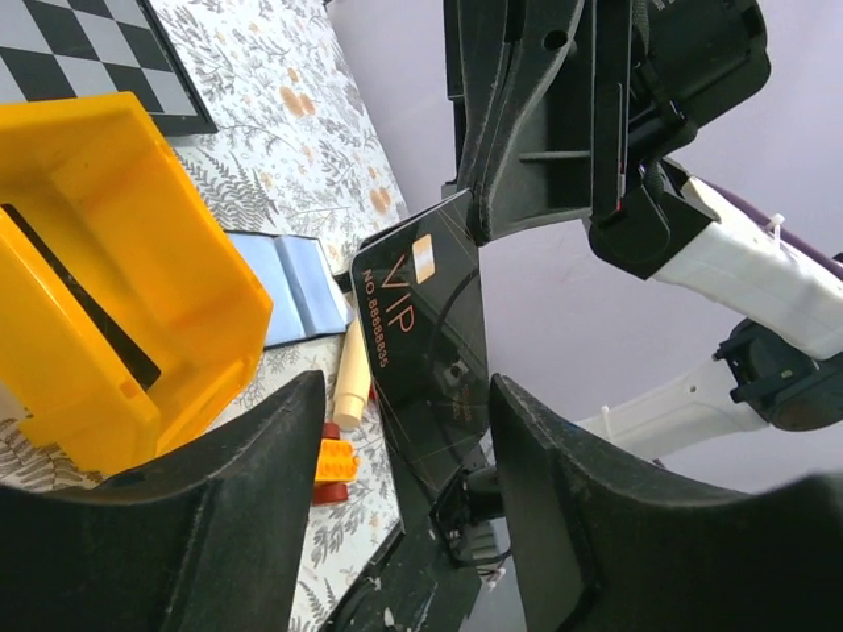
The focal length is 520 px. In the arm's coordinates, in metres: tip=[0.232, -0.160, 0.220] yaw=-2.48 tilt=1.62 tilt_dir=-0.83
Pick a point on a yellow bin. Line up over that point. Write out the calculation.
Yellow bin: pixel (136, 312)
Where the gripper would land: (405, 383)
Offset right in the image ≈ -0.001 m
Offset up in the image ≈ 0.135 m
Image right, in the arm's axes = (cos(yaw), sin(yaw)) = (cos(-2.48), sin(-2.48)) = (-0.789, -0.614)
Image up, in the arm's axes = (-sin(yaw), cos(yaw)) = (0.614, -0.789)
Move = offset right * image right + offset up * image up = -0.001 * (-0.789, -0.614) + 0.135 * (0.614, -0.789) = (0.084, -0.106) m
New position = tip + move = (0.232, -0.160) + (0.084, -0.106) = (0.316, -0.266) m
Distance to move = sqrt(0.084^2 + (-0.106)^2) = 0.135 m
Lined up before moving (within 0.02 m)? 0.135 >= 0.02, so no
